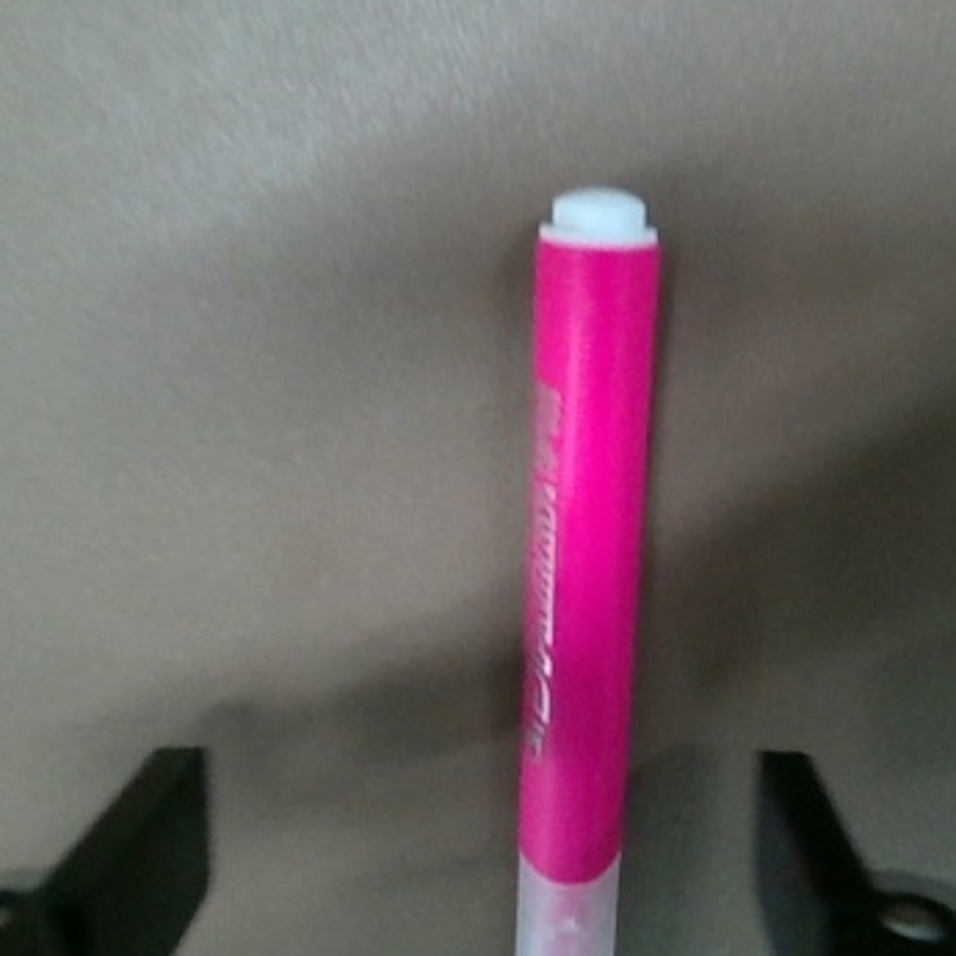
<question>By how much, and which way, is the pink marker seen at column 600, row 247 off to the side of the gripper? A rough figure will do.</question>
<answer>16 mm right</answer>
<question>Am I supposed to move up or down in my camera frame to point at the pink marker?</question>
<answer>Up</answer>
